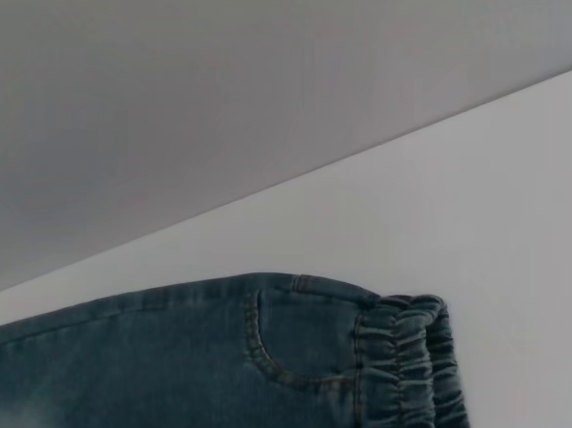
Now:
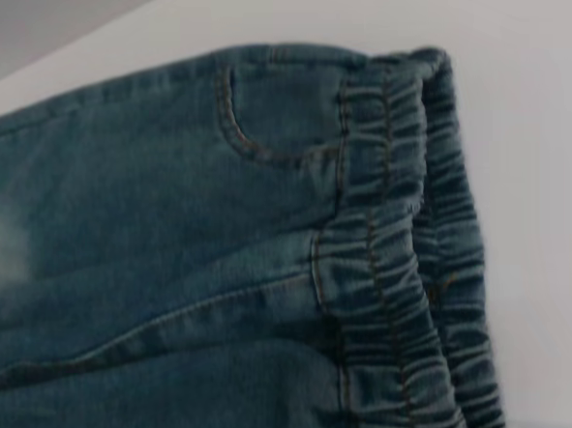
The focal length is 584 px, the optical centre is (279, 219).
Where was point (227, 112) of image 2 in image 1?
[254, 333]
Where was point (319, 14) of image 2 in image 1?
[335, 250]
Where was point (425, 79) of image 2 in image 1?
[427, 326]
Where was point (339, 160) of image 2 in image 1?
[356, 393]
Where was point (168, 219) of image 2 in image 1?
out of view
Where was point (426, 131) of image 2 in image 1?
[432, 374]
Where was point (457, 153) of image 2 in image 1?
[457, 393]
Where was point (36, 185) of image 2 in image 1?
[72, 386]
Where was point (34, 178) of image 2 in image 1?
[71, 378]
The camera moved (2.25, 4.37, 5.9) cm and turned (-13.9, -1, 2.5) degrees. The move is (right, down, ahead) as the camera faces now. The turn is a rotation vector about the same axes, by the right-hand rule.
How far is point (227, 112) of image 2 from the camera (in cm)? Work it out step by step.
Match in image 1: (254, 333)
Lens distortion: small
Without the rotation = (254, 333) rotated by (13.9, 1, -2.5) degrees = (266, 191)
Parallax in y = 191 - 112 = 79 px
Pixels from centre = 191 - 219 = -28 px
Depth = (focal length × move down - pixels from centre × move ahead) / parallax = (584 × 4.37 - (-28) × 5.9) / 79 = (2552.08 - (-165.2)) / 79 = 2717.28 / 79 = 34.4 cm
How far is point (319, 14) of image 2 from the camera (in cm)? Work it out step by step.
Match in image 1: (335, 250)
Lens distortion: small
Without the rotation = (335, 250) rotated by (13.9, 1, -2.5) degrees = (345, 104)
Parallax in y = 104 - 14 = 90 px
Pixels from centre = 104 - 219 = -115 px
Depth = (focal length × move down - pixels from centre × move ahead) / parallax = (584 × 4.37 - (-115) × 5.9) / 90 = (2552.08 - (-678.5)) / 90 = 3230.58 / 90 = 35.9 cm
